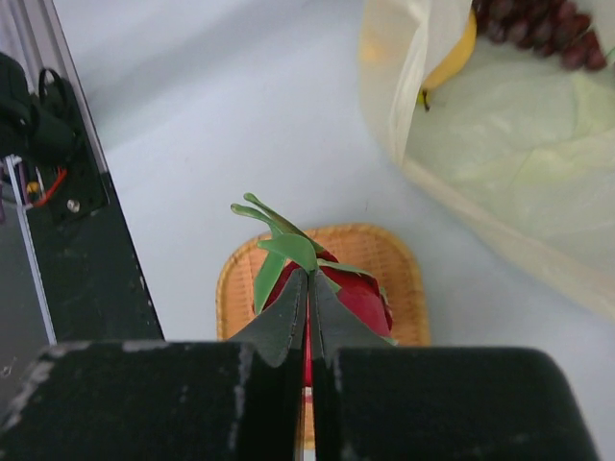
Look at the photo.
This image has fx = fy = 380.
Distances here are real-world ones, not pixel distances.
the spot at (230, 153) / the spot at (548, 167) distance:
33.0 centimeters
the spot at (211, 254) or the spot at (37, 399) nearer camera:
the spot at (37, 399)
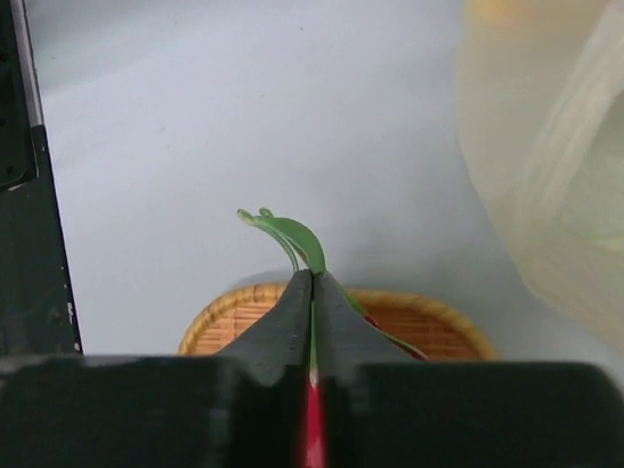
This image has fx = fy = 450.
the spot at (118, 34) / the spot at (137, 81) distance:
4.6 centimeters
the spot at (19, 287) or the spot at (423, 260) nearer camera:
the spot at (423, 260)
